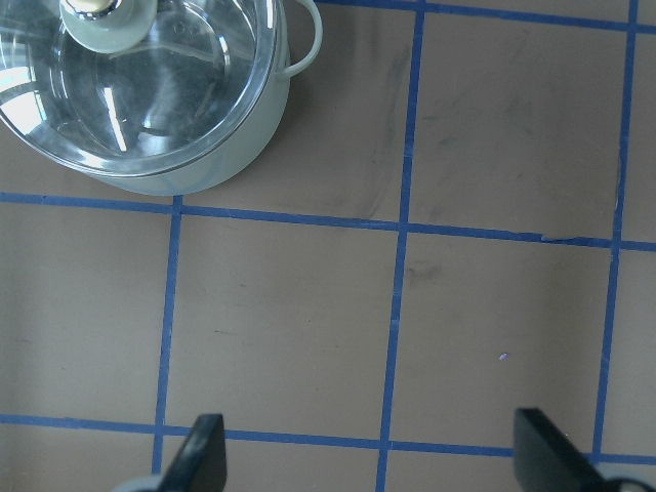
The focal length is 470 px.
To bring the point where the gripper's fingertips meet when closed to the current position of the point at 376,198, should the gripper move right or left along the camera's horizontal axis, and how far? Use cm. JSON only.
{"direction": "right", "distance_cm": 3.5}

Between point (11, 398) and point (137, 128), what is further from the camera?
point (11, 398)

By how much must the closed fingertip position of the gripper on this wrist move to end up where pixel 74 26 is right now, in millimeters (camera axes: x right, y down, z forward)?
(-187, -207, 160)

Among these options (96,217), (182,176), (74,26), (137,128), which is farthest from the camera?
(96,217)

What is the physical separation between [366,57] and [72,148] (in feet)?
0.99

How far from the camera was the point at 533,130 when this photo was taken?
0.51 metres

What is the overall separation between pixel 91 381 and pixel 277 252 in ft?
0.80

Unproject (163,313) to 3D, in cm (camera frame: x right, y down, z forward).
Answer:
(-18.3, 7.5, 50.7)

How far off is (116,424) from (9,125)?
321 millimetres

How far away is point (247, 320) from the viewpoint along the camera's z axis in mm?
509

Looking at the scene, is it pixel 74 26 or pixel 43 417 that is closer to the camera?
pixel 74 26

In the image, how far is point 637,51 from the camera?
51.4 cm

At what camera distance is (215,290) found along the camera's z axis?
1.664 feet

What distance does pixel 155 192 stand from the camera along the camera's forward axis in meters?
0.44

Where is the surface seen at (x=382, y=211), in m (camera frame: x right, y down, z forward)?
(0.052, -0.034, 0.510)

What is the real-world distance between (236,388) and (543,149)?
1.384 feet

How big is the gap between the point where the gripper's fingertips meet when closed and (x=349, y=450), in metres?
0.39

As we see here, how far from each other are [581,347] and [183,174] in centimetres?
45.0

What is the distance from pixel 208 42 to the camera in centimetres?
44.4

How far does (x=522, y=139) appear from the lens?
0.51 meters

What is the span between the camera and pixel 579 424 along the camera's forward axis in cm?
52.0

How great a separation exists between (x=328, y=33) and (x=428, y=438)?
45.0cm

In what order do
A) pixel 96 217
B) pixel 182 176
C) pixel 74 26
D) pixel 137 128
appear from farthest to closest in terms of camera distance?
1. pixel 96 217
2. pixel 137 128
3. pixel 182 176
4. pixel 74 26

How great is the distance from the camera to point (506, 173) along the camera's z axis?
51.3 cm

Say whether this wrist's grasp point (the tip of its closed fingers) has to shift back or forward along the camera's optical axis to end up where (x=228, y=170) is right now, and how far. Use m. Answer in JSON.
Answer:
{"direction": "forward", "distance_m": 0.280}

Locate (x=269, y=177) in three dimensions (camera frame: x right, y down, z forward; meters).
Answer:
(-0.070, -0.070, 0.506)

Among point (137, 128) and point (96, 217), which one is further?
point (96, 217)
